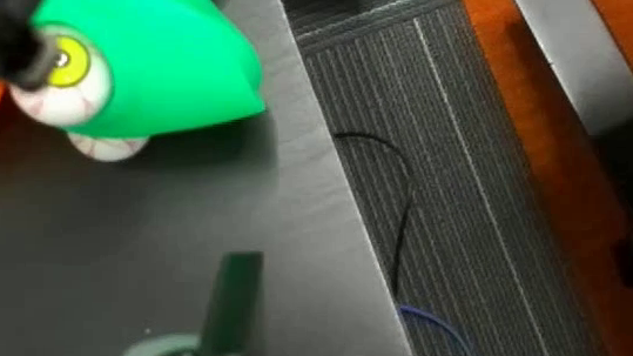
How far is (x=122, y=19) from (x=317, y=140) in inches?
3.12

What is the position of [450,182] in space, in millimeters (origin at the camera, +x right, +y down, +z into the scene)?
(167, 6, 1071)

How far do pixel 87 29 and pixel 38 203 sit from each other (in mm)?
80

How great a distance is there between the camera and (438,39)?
43.61 inches

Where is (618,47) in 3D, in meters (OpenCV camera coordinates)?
(0.363, -0.157, 1.033)

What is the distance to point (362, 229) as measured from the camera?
0.28 metres

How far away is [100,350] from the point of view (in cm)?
27.2

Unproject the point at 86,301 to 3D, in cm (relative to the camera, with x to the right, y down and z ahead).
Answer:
(-7.3, 3.9, 27.6)

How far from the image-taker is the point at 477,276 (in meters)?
1.05

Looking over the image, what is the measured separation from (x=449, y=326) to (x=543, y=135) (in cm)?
26.5

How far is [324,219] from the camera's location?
10.86 inches

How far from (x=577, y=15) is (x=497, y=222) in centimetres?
26.8

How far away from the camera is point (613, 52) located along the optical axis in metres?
1.02

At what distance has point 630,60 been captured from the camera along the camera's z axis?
1.09m

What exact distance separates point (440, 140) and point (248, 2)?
80.8 centimetres

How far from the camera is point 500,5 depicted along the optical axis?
3.656ft

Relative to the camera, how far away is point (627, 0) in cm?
110.5

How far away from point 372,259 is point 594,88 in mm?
819
